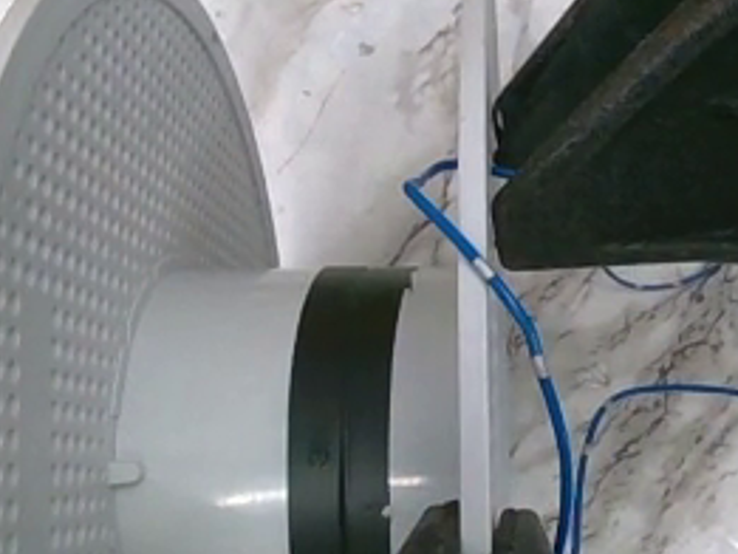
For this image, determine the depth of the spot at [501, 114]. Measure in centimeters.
around 17.2 cm
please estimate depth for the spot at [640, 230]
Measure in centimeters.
around 15.1 cm
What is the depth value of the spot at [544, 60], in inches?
around 6.6 in
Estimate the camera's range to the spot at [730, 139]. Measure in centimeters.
around 14.1 cm
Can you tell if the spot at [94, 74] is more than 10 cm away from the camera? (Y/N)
Y
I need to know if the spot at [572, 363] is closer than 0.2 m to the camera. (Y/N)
N
